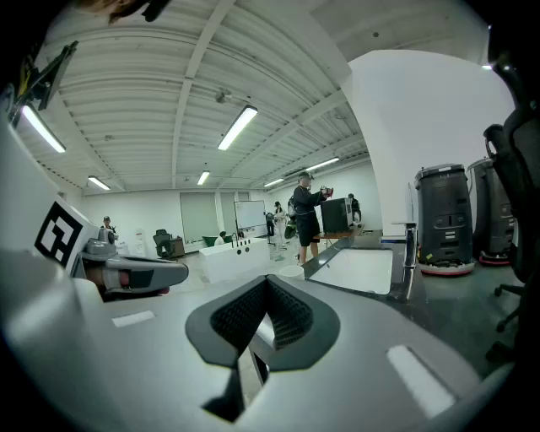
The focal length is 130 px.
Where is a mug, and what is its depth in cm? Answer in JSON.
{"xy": [292, 272], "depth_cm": 39.2}
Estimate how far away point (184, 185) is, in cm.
451.8
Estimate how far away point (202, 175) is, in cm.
350.7
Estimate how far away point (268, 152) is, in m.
3.576
